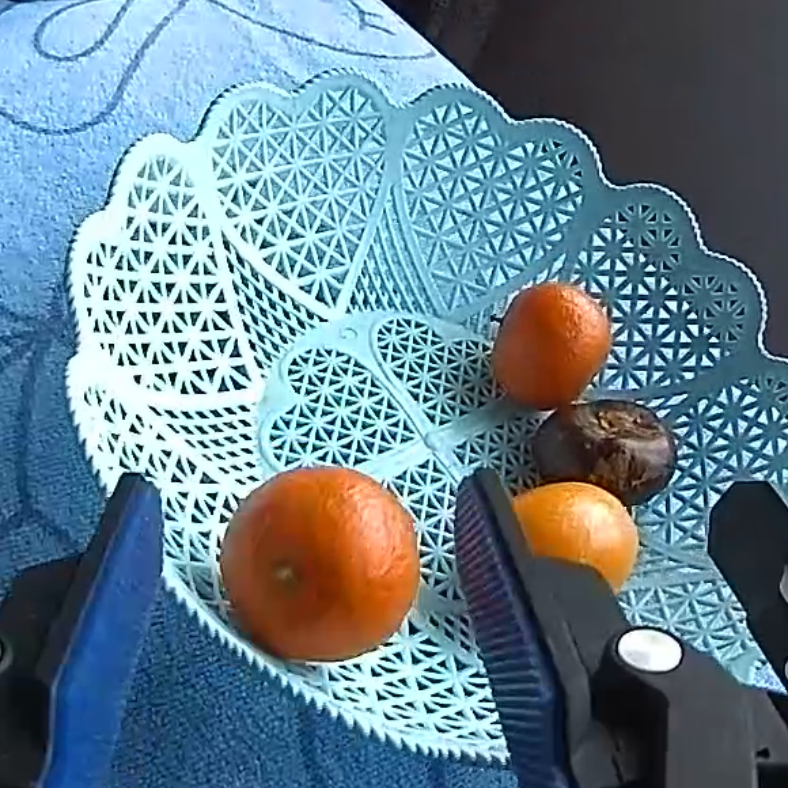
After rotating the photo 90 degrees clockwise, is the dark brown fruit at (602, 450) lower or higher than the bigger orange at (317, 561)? lower
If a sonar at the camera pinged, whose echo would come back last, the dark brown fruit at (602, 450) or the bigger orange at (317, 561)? the dark brown fruit
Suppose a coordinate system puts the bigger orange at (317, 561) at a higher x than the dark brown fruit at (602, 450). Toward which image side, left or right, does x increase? left
